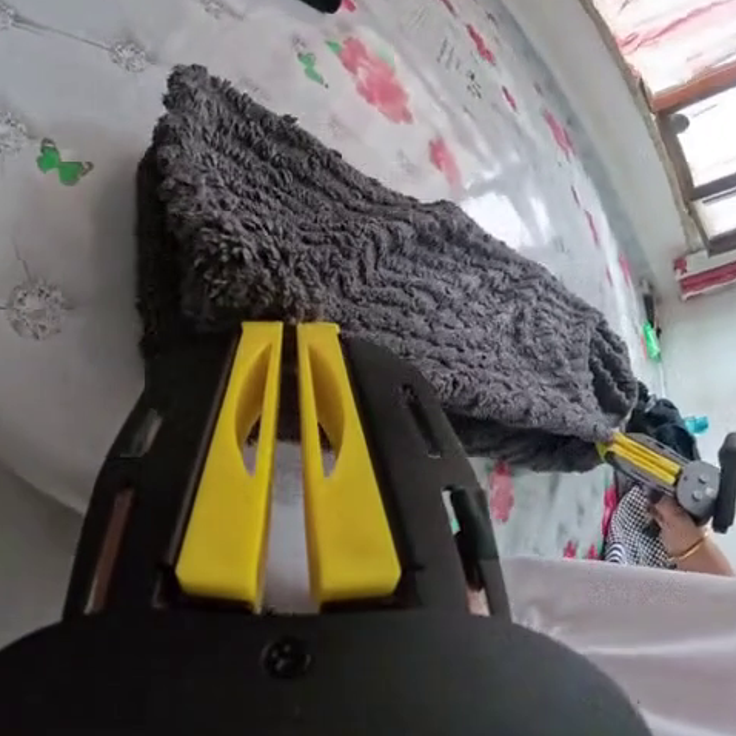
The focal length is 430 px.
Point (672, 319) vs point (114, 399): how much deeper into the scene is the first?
Approximately 208.9 cm.
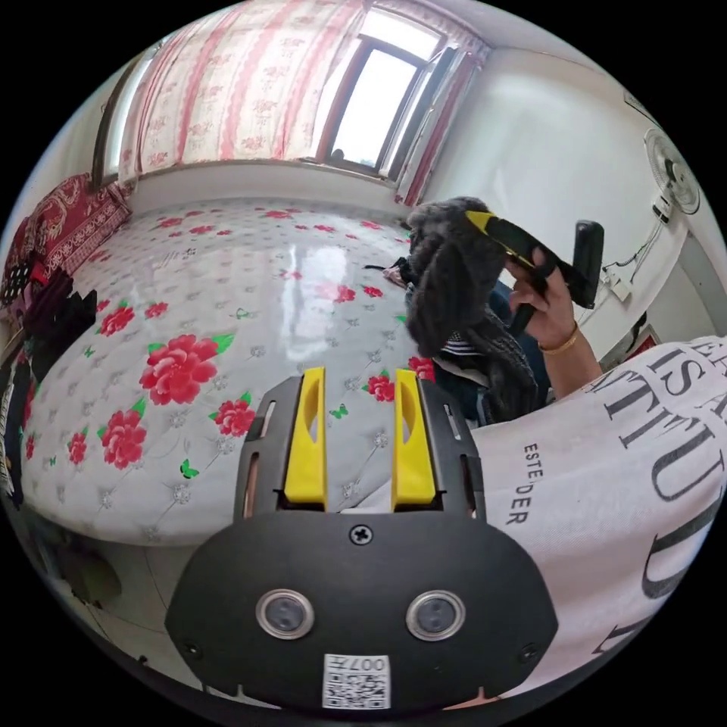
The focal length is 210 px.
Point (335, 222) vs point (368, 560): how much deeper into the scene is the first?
Approximately 134.5 cm.
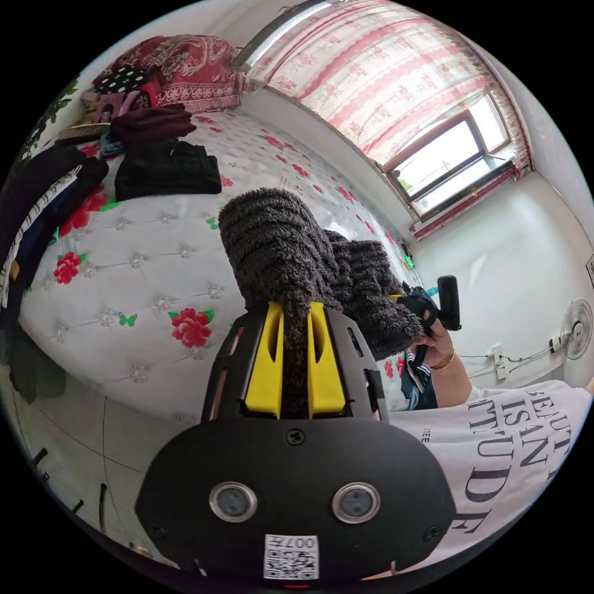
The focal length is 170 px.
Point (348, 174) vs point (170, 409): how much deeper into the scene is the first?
Approximately 137.0 cm.
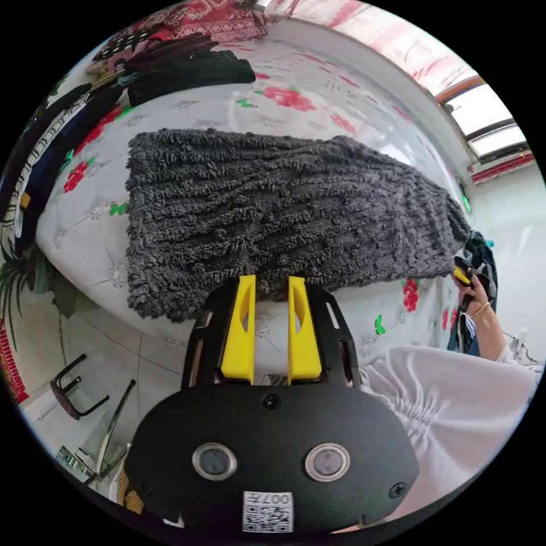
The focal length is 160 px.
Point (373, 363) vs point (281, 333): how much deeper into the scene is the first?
Approximately 4.0 cm.
